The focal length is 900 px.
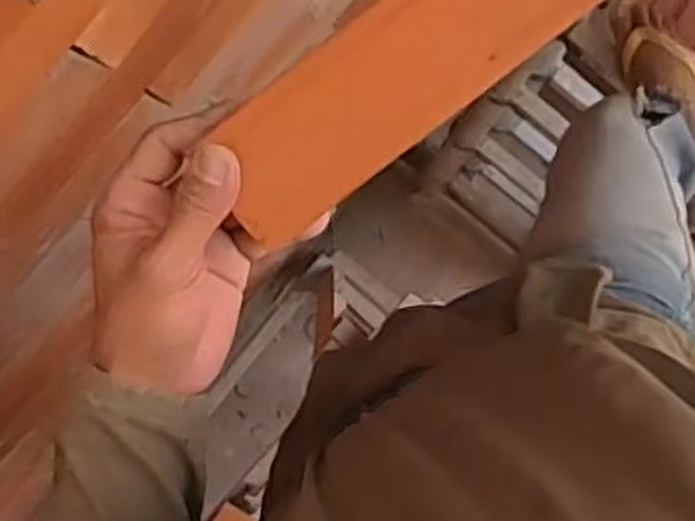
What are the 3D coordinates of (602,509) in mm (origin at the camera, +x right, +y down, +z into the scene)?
(85, 82, 296)

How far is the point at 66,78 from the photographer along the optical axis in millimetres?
477

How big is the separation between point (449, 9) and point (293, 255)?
2.023 metres

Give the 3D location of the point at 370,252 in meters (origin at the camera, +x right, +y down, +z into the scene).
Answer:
(0.064, -0.022, 2.484)

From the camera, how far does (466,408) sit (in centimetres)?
41.5

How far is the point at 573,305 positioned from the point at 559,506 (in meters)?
0.277

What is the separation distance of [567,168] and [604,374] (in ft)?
1.471

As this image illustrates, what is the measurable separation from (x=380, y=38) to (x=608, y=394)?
18.3 cm

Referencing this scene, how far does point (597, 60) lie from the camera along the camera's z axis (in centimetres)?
133.2

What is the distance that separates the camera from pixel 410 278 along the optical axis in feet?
8.129

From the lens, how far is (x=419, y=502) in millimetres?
340

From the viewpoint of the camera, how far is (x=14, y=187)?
528 mm

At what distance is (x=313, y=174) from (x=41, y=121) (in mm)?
173

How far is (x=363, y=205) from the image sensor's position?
7.953ft

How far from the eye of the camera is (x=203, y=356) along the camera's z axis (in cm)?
42.5

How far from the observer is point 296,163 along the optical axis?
405 millimetres

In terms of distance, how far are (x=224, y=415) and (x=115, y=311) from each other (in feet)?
6.583

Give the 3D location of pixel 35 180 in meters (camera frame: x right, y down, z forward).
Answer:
(-0.189, -0.049, 0.551)
